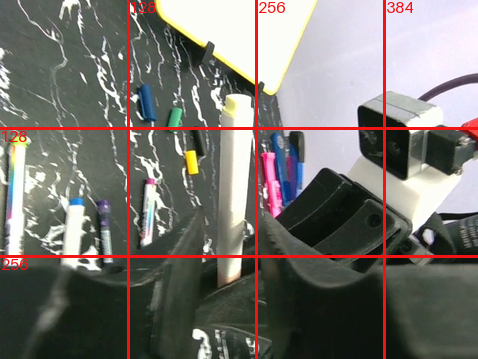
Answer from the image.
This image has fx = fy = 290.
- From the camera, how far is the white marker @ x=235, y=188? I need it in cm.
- About 12.9 cm
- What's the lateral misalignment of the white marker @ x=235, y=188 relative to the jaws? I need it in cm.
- Right: 0.3 cm
